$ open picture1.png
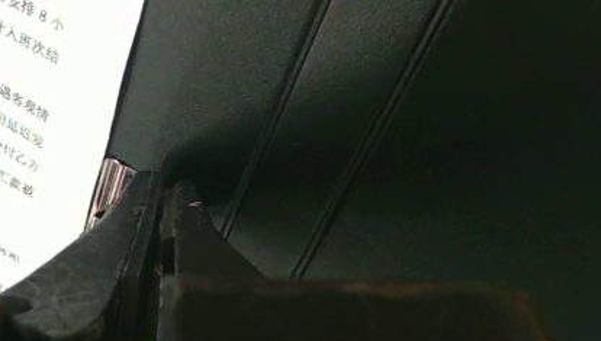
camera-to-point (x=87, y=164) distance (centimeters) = 16
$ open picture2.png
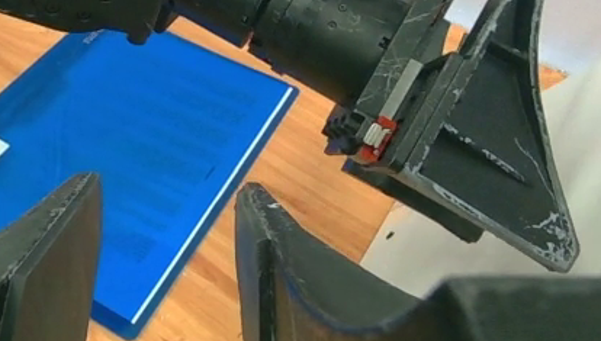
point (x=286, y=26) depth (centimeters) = 27
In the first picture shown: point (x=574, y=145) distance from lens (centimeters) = 12
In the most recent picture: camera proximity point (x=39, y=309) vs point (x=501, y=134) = point (x=39, y=309)
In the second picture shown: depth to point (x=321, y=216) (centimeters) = 55
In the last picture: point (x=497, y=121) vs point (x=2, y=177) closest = point (x=497, y=121)
